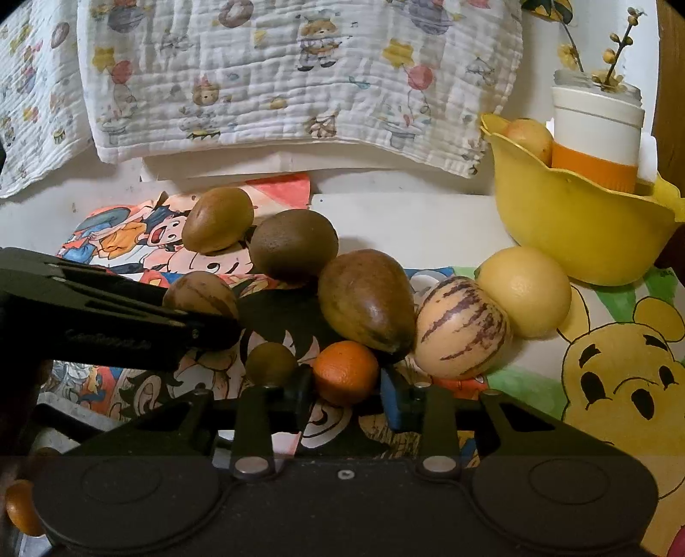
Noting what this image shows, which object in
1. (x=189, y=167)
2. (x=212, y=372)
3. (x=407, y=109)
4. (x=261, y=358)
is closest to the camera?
(x=261, y=358)

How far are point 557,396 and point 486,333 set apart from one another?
0.231 ft

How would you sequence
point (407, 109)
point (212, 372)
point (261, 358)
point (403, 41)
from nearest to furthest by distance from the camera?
point (261, 358), point (212, 372), point (403, 41), point (407, 109)

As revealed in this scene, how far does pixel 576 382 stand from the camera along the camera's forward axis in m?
0.152

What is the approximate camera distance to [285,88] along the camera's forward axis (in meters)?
0.258

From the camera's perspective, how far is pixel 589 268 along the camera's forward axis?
188 millimetres

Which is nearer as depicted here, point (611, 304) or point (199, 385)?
point (199, 385)

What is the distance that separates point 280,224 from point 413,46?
0.203 meters

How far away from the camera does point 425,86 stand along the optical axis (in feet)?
0.796

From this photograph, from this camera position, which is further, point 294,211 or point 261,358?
point 294,211

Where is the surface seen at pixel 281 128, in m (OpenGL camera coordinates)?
(-0.064, 0.166, -0.283)

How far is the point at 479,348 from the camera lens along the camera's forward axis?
5.37 inches

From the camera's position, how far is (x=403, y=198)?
333 mm

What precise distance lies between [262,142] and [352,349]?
0.248m

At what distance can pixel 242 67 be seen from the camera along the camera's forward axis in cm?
24.0

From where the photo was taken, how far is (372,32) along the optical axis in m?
0.214

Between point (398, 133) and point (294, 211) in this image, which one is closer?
point (294, 211)

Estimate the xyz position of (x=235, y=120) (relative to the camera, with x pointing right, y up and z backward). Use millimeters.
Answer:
(-113, 178, -278)

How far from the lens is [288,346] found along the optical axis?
190 millimetres

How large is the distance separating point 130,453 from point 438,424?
7.1 centimetres

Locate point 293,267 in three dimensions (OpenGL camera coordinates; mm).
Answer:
(-36, 19, -219)

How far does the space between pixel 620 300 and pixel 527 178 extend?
13.5cm

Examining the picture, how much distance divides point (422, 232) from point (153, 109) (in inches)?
11.86
